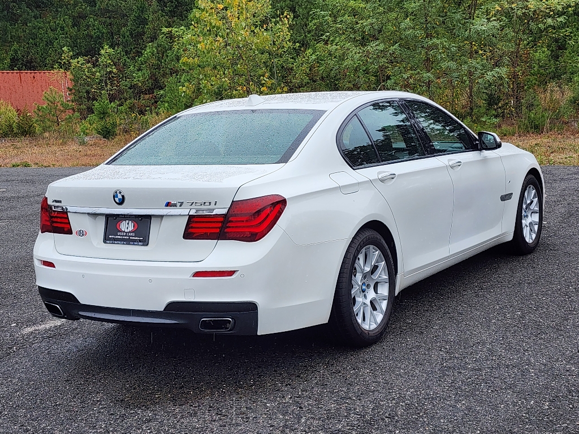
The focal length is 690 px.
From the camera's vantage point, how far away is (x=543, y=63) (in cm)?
2222

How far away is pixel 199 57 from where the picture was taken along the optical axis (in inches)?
825

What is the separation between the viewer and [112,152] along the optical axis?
20844mm

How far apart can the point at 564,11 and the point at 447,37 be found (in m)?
7.67

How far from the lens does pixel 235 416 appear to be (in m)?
3.28

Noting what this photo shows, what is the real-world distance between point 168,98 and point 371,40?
8.73m

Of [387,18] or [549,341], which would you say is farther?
[387,18]

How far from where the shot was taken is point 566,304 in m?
4.84

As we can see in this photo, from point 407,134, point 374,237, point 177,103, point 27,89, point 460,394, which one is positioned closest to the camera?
point 460,394

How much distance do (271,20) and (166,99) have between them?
676 cm

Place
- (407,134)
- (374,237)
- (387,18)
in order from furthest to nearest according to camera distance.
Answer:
(387,18) → (407,134) → (374,237)

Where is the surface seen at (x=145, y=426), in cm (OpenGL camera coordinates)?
(-67, -97, -319)

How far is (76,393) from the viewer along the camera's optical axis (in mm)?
3633

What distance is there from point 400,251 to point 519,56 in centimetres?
1810

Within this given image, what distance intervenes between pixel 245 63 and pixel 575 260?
15550 mm

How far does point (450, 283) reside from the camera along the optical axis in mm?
5590

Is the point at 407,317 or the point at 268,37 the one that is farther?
the point at 268,37

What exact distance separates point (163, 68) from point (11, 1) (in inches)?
690

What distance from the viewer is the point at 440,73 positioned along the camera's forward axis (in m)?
19.4

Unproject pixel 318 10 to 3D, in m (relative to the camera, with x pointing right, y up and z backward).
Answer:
(0.96, 6.78, -22.59)

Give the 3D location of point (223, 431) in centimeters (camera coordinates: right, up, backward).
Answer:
(-30, -97, -312)

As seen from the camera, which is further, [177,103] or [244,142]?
[177,103]

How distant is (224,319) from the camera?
3473mm
